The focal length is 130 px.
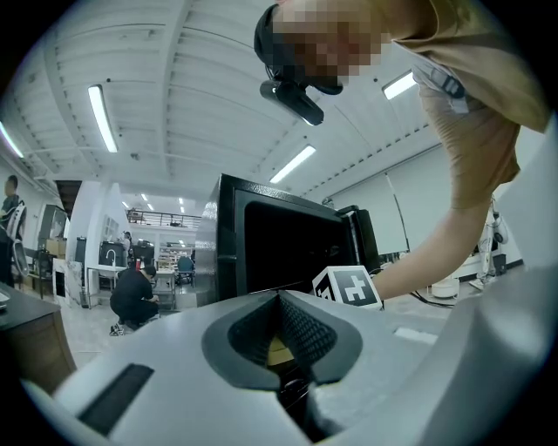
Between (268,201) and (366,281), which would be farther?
(268,201)

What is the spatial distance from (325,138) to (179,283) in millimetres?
4934

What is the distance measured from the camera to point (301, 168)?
2.891m

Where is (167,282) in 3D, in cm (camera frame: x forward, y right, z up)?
(275.5, -297.0, -157.0)

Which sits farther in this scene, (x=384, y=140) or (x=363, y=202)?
(x=363, y=202)

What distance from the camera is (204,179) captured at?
2.873 metres

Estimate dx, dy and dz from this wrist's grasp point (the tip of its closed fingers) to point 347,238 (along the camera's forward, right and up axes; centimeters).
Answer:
(25.7, 19.9, 1.2)

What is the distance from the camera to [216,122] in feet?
5.132

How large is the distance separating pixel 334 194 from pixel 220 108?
128.06 inches

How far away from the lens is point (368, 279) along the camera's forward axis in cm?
14.8

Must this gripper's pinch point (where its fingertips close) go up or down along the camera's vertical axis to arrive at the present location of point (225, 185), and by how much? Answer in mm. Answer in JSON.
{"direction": "up", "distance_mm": 105}

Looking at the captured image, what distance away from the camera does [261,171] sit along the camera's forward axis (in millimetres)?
2786

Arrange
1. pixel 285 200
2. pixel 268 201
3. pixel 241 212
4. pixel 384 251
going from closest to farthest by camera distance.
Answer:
pixel 241 212 < pixel 268 201 < pixel 285 200 < pixel 384 251

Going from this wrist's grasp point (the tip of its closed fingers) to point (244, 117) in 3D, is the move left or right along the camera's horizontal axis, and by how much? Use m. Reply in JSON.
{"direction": "left", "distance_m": 0.500}

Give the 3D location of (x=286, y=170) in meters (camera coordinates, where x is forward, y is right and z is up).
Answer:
(2.348, 0.150, 1.014)

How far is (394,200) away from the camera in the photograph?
7.592 feet

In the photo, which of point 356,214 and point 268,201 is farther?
point 356,214

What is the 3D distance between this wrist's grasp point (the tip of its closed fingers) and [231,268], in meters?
0.063

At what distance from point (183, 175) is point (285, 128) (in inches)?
96.41

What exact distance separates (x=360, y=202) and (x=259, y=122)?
9.291 feet

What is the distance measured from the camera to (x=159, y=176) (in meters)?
2.243

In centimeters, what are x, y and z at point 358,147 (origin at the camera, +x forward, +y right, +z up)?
(224.1, 165.5, 158.8)

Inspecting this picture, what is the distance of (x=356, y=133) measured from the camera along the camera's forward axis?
1908mm

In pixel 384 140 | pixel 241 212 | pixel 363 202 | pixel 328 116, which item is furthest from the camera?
pixel 363 202

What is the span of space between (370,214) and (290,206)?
131.21 inches

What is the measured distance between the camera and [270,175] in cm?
300.0
